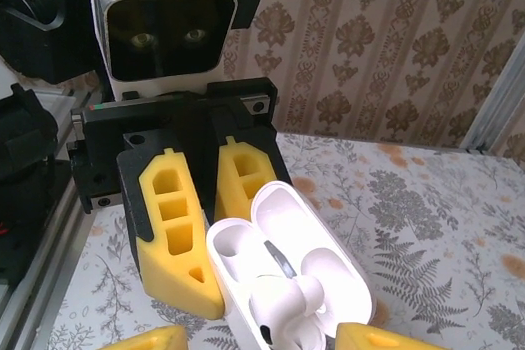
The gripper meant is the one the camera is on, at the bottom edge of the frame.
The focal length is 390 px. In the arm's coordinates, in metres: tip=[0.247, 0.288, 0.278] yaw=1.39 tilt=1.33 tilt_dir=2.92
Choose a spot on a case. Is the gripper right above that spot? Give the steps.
Case: at (325, 284)
Spot straight below the gripper: below the image
Offset right in the image ≈ 0.023 m
Offset up in the image ≈ 0.029 m
Image right, in the arm's axes = (cos(yaw), sin(yaw)) = (cos(1.39), sin(1.39)) = (0.180, 0.984)
Image up, in the arm's axes = (-sin(yaw), cos(yaw)) = (-0.984, 0.180)
Move = offset right × image right + offset up × image up = 0.023 × (0.180, 0.984) + 0.029 × (-0.984, 0.180) = (-0.024, 0.028) m
Goal = tip + move = (0.247, 0.288) + (-0.024, 0.028) = (0.223, 0.316) m
Distance to move = √((-0.024)² + 0.028²) = 0.037 m
Lined up (within 0.02 m)? 0.037 ≥ 0.02, so no
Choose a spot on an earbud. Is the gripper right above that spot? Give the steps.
Earbud: at (285, 306)
Spot straight below the gripper: below the image
Offset right in the image ≈ 0.008 m
Offset up in the image ≈ 0.017 m
Image right, in the arm's axes = (cos(yaw), sin(yaw)) = (cos(1.39), sin(1.39)) = (0.180, 0.984)
Image up, in the arm's axes = (-sin(yaw), cos(yaw)) = (-0.984, 0.180)
Move = offset right × image right + offset up × image up = 0.008 × (0.180, 0.984) + 0.017 × (-0.984, 0.180) = (-0.015, 0.011) m
Goal = tip + move = (0.247, 0.288) + (-0.015, 0.011) = (0.232, 0.299) m
Distance to move = √((-0.015)² + 0.011²) = 0.019 m
Lined up (within 0.02 m)? 0.019 < 0.02, so yes
